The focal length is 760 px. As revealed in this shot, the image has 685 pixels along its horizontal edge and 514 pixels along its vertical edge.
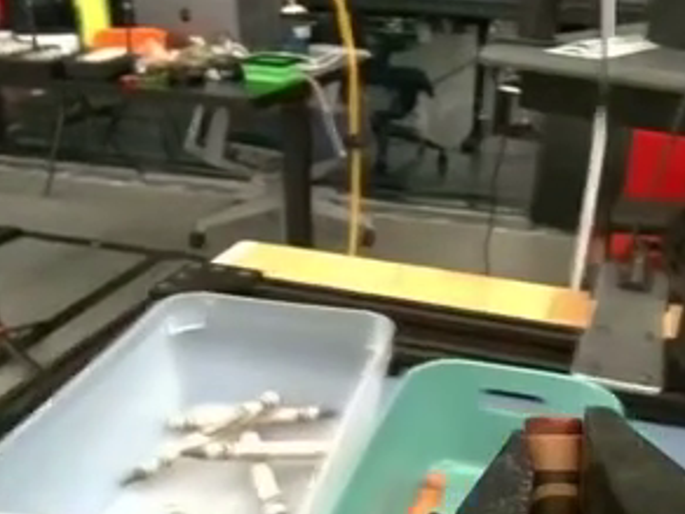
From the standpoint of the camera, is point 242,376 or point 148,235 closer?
point 242,376

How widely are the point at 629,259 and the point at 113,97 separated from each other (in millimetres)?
1500

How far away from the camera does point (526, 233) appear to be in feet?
9.683

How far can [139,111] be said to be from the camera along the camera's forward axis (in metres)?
3.589

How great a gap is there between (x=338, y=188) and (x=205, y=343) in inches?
101.28

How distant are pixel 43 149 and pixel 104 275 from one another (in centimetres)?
140.5

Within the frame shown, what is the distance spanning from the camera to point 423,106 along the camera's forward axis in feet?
11.793

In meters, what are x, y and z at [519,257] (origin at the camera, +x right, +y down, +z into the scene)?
(0.654, -0.001, 2.744)

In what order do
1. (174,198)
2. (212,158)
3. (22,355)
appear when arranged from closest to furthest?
(22,355), (212,158), (174,198)

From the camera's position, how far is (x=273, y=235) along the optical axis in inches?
106.12

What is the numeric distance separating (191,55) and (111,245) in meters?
1.062

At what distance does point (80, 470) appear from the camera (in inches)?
13.74

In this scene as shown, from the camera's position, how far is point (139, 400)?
39.8 centimetres

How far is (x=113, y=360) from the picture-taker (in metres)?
0.378

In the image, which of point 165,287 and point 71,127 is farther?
point 71,127

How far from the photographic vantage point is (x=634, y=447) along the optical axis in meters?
0.085

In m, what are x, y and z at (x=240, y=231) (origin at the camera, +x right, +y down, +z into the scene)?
(-0.350, -0.087, 2.796)
